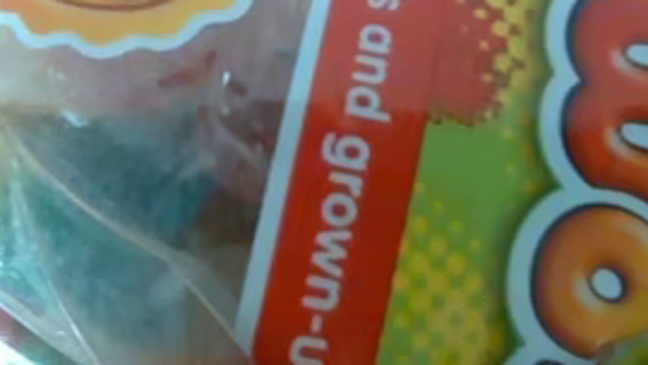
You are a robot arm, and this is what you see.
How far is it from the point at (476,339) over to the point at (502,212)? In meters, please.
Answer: I get 0.011 m.
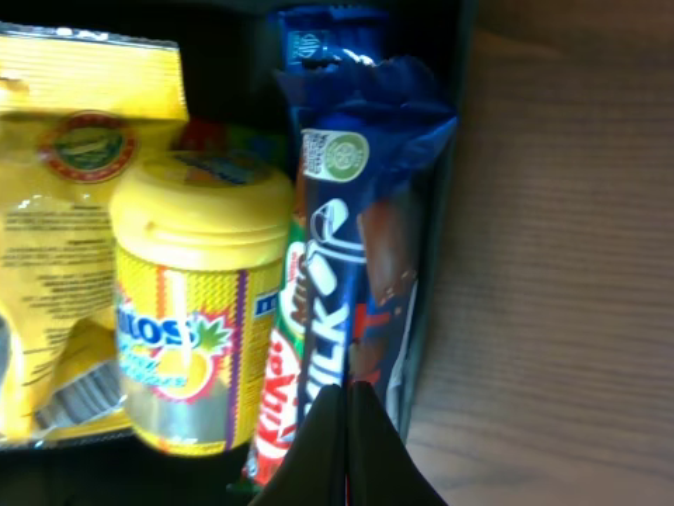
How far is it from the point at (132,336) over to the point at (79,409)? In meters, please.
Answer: I get 0.058 m.
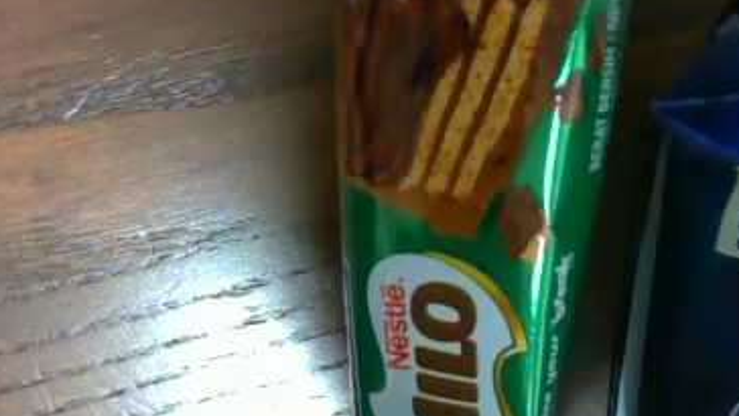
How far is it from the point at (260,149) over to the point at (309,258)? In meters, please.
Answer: I get 0.016 m.
